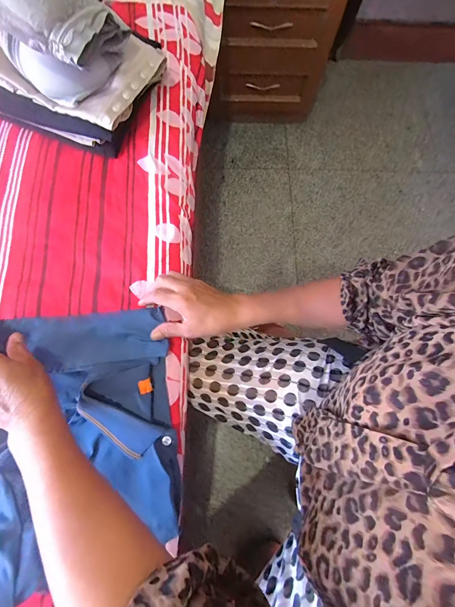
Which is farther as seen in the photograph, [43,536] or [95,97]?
[95,97]

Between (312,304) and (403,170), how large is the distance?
1.119 m

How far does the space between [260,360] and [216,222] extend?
26.07 inches

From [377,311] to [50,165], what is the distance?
581mm

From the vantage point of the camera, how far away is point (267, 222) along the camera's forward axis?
101.6 cm

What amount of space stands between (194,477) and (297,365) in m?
0.555

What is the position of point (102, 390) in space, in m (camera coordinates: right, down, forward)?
(-0.171, 0.118, 0.391)

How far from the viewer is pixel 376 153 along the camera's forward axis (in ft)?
3.752

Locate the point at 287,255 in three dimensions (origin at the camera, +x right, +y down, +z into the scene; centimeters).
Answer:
(20.9, -17.1, 97.8)

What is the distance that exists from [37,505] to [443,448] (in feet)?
1.111

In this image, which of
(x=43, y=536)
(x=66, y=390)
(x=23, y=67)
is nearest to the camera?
(x=43, y=536)

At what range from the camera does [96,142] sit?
0.479m

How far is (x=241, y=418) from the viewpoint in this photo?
46.9 centimetres

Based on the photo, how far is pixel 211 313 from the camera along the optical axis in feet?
1.258

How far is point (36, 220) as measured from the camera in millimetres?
459

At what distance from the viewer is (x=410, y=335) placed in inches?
10.32

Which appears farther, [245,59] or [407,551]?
[245,59]

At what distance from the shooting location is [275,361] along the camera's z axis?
1.490ft

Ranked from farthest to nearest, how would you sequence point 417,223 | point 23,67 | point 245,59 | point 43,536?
point 417,223
point 245,59
point 23,67
point 43,536

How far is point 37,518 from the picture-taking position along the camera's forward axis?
26.1 centimetres

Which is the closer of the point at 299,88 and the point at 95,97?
the point at 95,97

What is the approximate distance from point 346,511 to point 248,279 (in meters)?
0.758

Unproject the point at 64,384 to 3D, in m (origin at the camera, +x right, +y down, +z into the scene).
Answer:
(-0.225, 0.110, 0.394)
